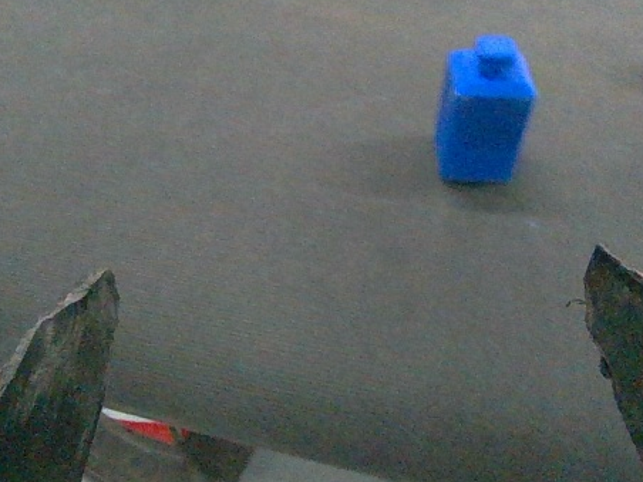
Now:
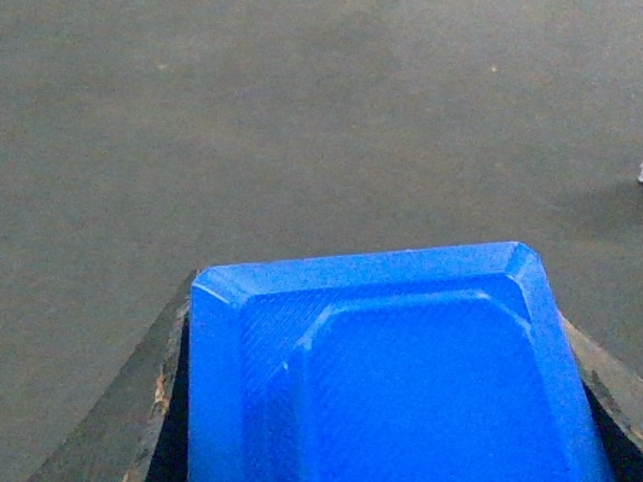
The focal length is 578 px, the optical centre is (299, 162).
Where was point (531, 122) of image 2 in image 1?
[600, 20]
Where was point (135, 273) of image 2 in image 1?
[291, 88]
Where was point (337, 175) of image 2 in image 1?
[441, 42]
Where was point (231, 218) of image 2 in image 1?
[360, 62]
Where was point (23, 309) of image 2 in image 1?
[213, 102]
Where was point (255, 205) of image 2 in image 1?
[378, 56]
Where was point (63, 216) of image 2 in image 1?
[233, 54]
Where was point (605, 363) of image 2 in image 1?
on the gripper
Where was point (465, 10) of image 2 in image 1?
out of view
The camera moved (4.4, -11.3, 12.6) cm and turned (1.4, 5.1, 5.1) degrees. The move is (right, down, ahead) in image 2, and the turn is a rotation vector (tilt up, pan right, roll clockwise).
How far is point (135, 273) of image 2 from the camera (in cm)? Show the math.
Same point in image 1: (291, 88)
Lens distortion: small
With the camera's turn undone = (291, 88) rotated by (-1.4, -5.1, -5.1) degrees = (234, 105)
Shift in y = 105 − 273 = -168 px
Pixels from centre = 105 − 162 = -57 px
Depth = (focal length × move down − pixels from centre × move ahead) / shift = (578 × (-11.3) − (-57) × 12.6) / (-168) = (-6531.4 − (-718.2)) / (-168) = -5813.2 / (-168) = 34.6 cm
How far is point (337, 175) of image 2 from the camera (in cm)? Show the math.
Same point in image 1: (441, 42)
Lens distortion: small
With the camera's turn undone = (441, 42) rotated by (-1.4, -5.1, -5.1) degrees = (377, 49)
Shift in y = 49 − 175 = -126 px
Pixels from centre = 49 − 162 = -113 px
Depth = (focal length × move down − pixels from centre × move ahead) / shift = (578 × (-11.3) − (-113) × 12.6) / (-126) = (-6531.4 − (-1423.8)) / (-126) = -5107.6 / (-126) = 40.5 cm
